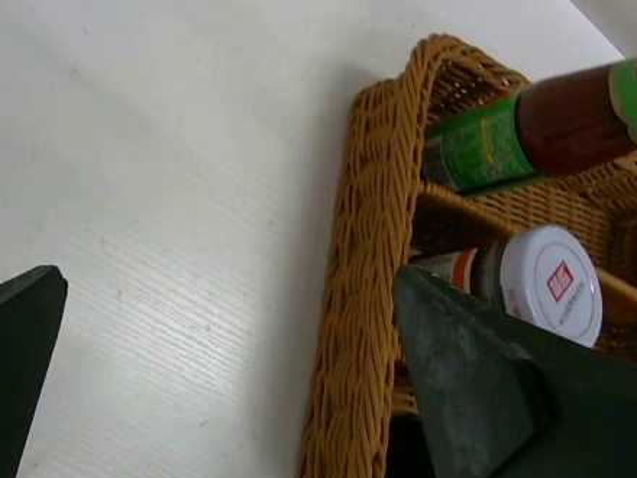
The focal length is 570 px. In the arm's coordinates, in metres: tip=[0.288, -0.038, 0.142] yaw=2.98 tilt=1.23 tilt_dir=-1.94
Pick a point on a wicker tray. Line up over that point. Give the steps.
Wicker tray: pixel (636, 216)
Going straight down, the gripper lands at: (94, 324)
Gap right in the picture ≈ 0.406 m
Gap up in the picture ≈ 0.099 m
Picture right, in the arm's axes = (cos(yaw), sin(yaw)) = (cos(2.98), sin(2.98)) = (-0.987, 0.161)
Picture up, in the arm's axes = (-sin(yaw), cos(yaw)) = (-0.161, -0.987)
Move = gap right × picture right + gap up × picture up = 0.406 × (-0.987, 0.161) + 0.099 × (-0.161, -0.987) = (-0.417, -0.032) m
Target = tip + move = (0.288, -0.038) + (-0.417, -0.032) = (-0.129, -0.070) m
Length of the move = √((-0.417)² + (-0.032)²) = 0.418 m
Lined up before moving (within 0.02 m)? 0.418 ≥ 0.02, so no
